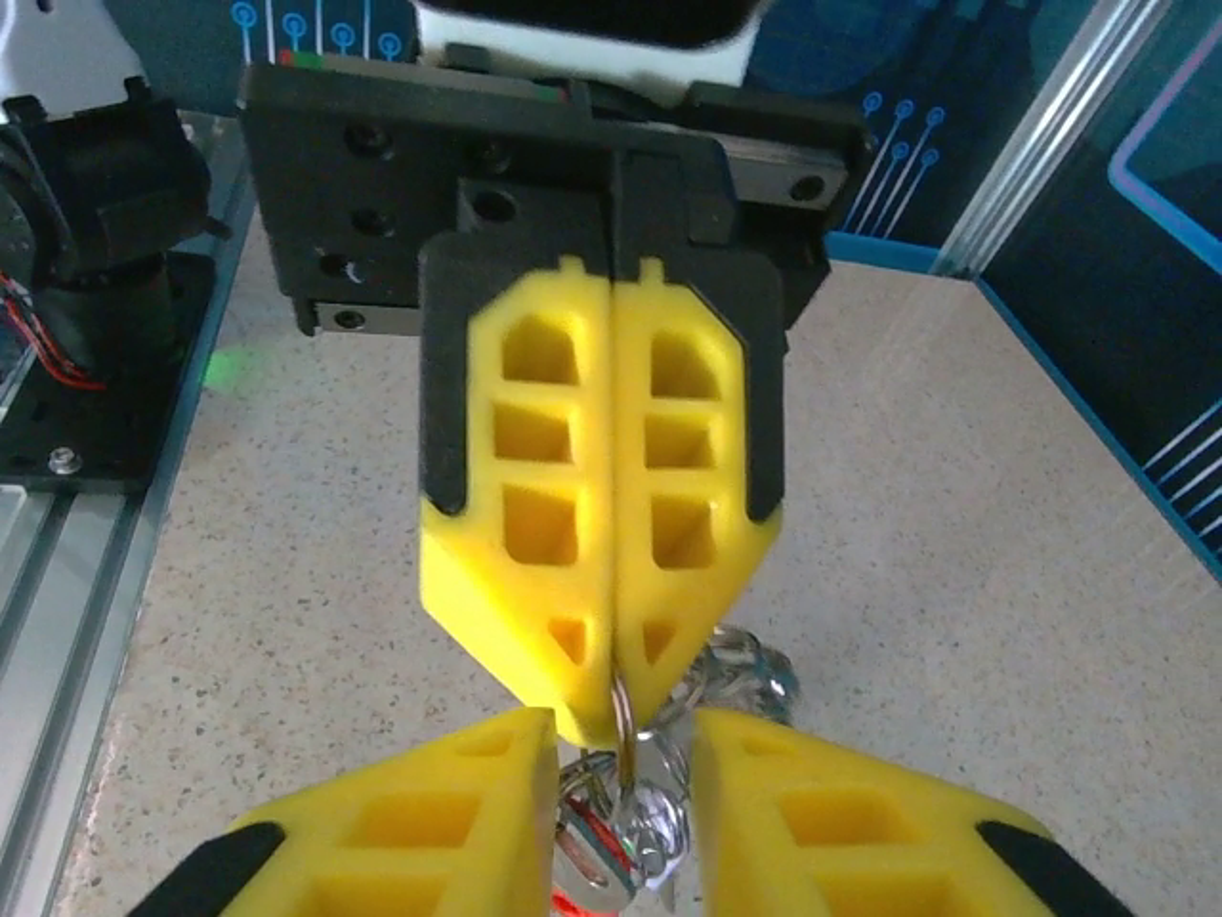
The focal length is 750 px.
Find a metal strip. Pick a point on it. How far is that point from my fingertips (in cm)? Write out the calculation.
Where the fingertips would meet: at (624, 744), depth ≈ 9.3 cm
Metal strip: at (1075, 77), depth ≈ 71.4 cm
Ahead = object depth - fingertip depth = 71.4 - 9.3 = 62.1 cm
Right of the fingertips ≈ 44.5 cm
Down from the fingertips ≈ -41.0 cm
Straight-line distance = √(ahead² + right² + down²) = √(62.1² + 44.5² + (-41.0)²) = 86.7 cm
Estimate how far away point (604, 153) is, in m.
0.111
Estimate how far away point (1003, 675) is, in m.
0.437
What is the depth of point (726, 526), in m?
0.103
